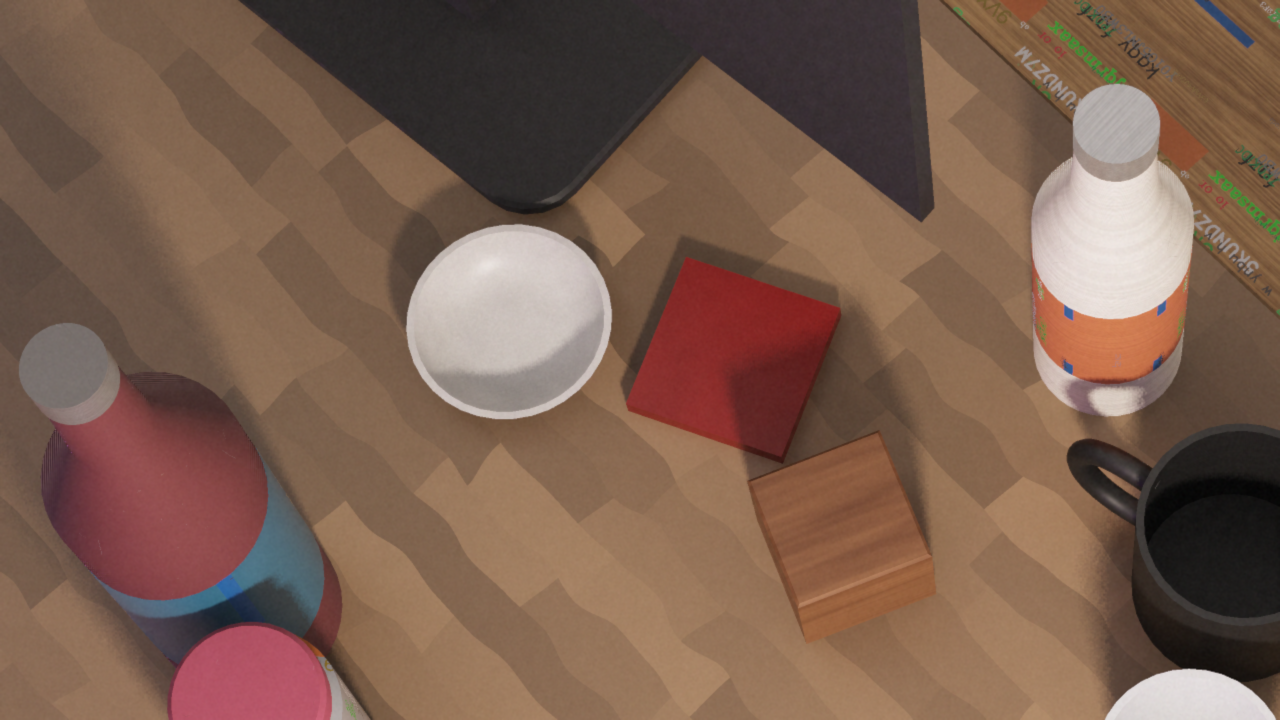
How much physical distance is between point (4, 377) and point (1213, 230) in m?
1.080

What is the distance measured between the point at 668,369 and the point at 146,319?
8.81 inches

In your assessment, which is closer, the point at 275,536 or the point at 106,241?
the point at 275,536

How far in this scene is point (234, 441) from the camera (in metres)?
1.314

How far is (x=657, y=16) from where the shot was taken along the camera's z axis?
4.779 ft

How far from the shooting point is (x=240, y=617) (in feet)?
4.541

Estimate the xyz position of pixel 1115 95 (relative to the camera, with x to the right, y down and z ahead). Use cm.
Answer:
(16.6, -9.2, 128.1)

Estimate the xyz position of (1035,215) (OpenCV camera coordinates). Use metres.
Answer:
(0.147, -0.054, 1.364)

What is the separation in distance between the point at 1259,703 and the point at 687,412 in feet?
0.892

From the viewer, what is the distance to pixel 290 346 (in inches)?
60.33

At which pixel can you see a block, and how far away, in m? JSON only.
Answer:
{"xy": [843, 536], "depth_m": 1.422}

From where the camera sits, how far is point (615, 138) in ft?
5.047

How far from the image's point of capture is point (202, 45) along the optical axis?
1.583 m

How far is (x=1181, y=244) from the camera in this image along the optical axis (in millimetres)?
1352

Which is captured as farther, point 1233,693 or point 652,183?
point 652,183

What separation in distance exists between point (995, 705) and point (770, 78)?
0.263 metres

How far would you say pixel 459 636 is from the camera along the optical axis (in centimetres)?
148.3

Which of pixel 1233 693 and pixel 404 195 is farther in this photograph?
pixel 404 195
